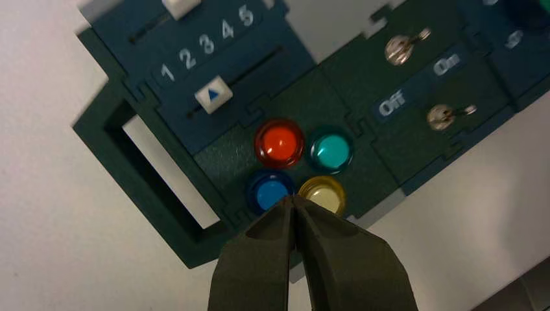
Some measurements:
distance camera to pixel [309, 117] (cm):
18
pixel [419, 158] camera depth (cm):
19
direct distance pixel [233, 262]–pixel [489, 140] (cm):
31
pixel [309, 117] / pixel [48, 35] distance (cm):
24
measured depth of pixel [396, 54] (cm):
19
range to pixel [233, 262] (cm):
7
